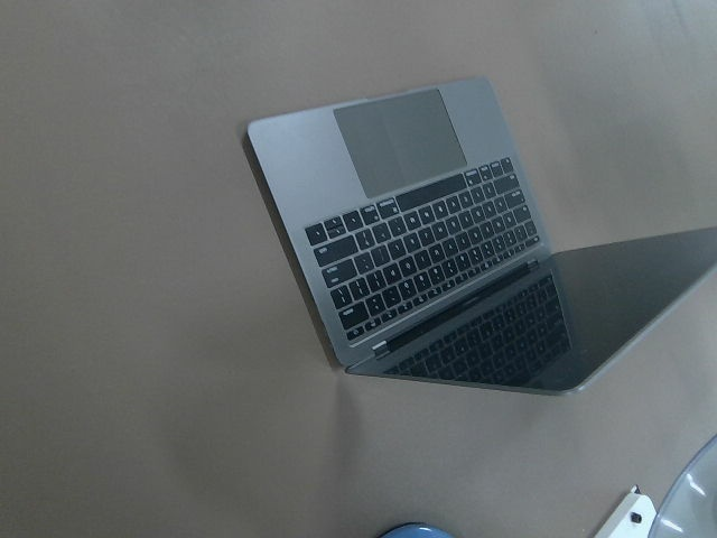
[request] Let me check the distance from the surface at column 411, row 470 to the surface at column 573, row 91.
1: 20.4 inches
2: 44.5 inches
3: 9.4 inches
[reply] 1
[request] How far away from the viewer does the surface at column 573, row 91 sit?
1: 230.2 inches
2: 26.5 inches
3: 112.0 inches
4: 54.5 inches
[reply] 2
[request] How far into the scene is the surface at column 459, row 61, counting from the camera?
1: 22.3 inches
2: 44.2 inches
[reply] 1
[request] I want the one farther from the camera, the surface at column 524, row 249 or the surface at column 417, row 311.
1: the surface at column 524, row 249
2: the surface at column 417, row 311
[reply] 1
